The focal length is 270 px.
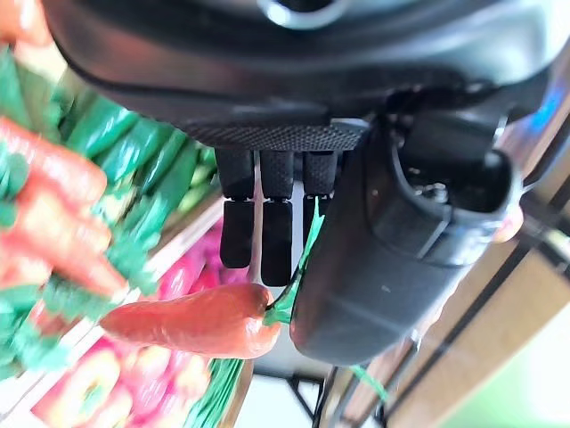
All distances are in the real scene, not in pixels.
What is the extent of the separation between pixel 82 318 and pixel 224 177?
0.723 ft

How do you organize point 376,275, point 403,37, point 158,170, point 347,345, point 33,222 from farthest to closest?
point 158,170
point 33,222
point 347,345
point 376,275
point 403,37

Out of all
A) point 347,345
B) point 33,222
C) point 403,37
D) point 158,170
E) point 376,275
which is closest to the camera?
point 403,37

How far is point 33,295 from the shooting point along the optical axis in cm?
19.3

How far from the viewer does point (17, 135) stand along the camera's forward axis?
0.553ft

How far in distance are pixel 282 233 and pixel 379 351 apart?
0.261 ft

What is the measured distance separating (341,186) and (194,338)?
0.09 metres

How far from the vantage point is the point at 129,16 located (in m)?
0.04

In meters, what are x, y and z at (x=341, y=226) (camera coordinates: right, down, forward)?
(0.010, 0.000, 0.064)

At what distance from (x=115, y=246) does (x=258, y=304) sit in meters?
0.23

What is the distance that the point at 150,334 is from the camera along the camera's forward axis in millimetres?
122

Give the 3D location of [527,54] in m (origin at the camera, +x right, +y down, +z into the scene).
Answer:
(0.038, -0.028, 0.044)

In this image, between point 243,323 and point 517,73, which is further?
point 243,323

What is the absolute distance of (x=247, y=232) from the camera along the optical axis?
0.14 metres

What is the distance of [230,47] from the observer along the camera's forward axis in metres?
0.04

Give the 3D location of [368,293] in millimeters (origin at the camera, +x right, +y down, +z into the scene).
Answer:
(18, 17, 68)

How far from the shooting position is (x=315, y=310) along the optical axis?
80 mm

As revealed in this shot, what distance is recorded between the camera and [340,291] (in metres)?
0.07

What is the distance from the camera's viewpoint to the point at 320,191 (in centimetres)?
14.7

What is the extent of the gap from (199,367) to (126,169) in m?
0.42

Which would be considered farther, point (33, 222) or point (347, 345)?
point (33, 222)

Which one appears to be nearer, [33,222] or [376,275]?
[376,275]

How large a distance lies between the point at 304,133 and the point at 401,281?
44mm
